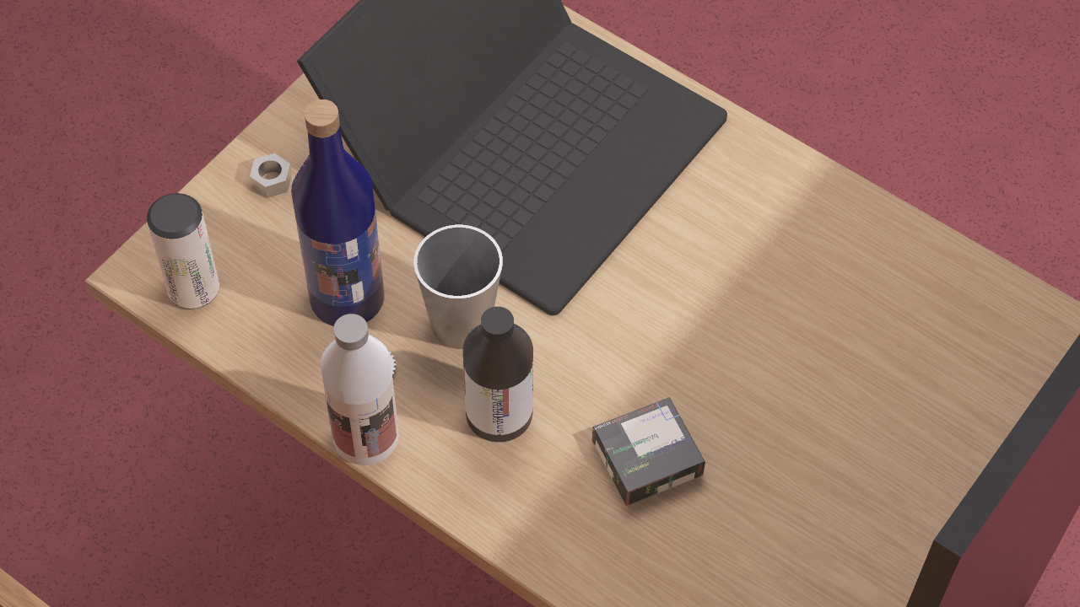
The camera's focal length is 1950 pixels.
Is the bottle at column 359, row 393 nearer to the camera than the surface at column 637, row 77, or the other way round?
the bottle at column 359, row 393

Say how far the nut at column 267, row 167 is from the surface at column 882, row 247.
0.65 m

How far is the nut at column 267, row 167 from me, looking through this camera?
2.05 m

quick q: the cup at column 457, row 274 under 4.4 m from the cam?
yep

